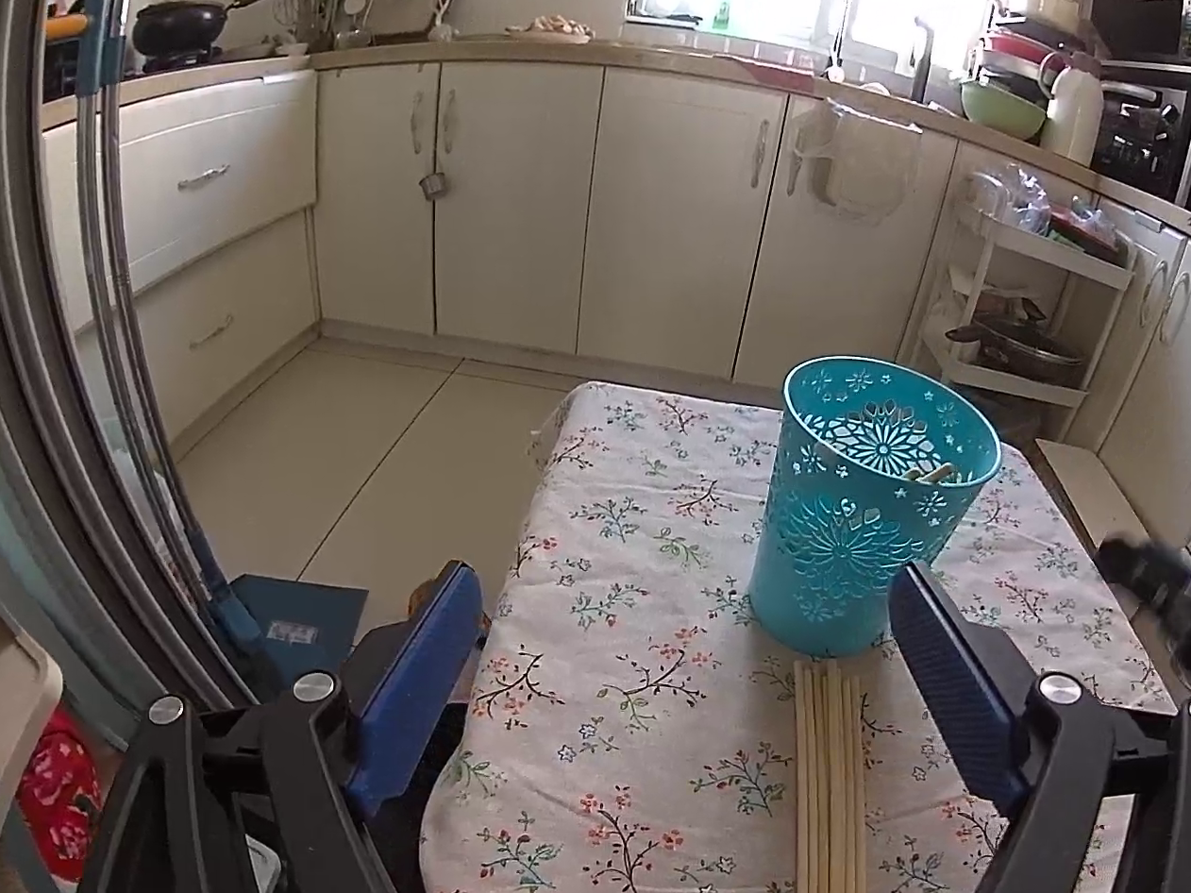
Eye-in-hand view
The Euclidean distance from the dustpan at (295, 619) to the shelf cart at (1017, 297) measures 146.6 cm.
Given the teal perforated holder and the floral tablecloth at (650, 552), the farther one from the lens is the floral tablecloth.
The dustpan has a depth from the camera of 69.6 cm.
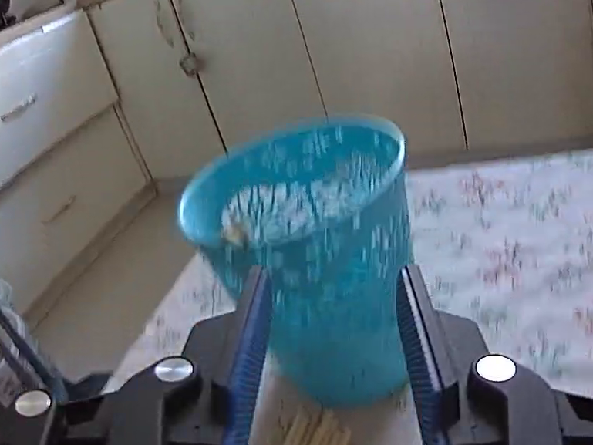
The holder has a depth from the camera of 21.9 cm.
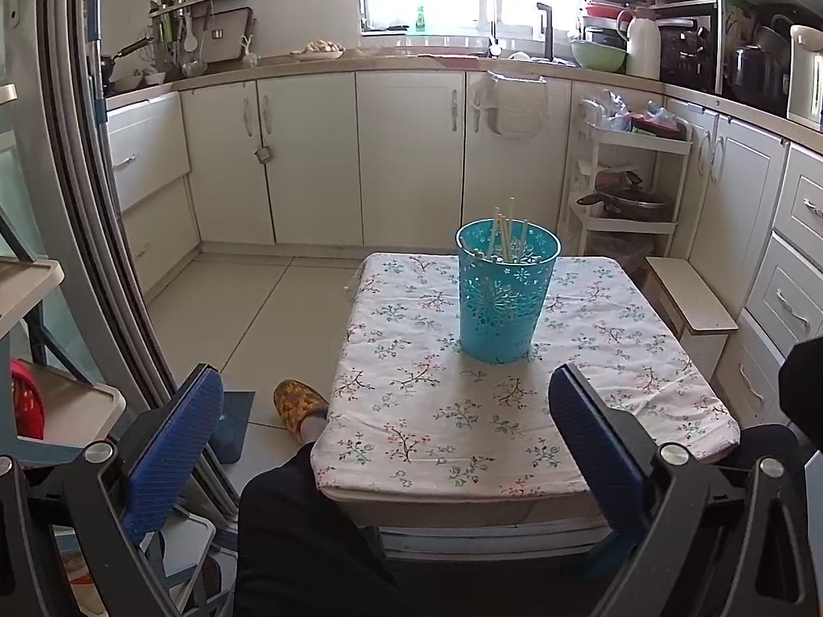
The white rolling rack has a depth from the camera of 120.3 cm.
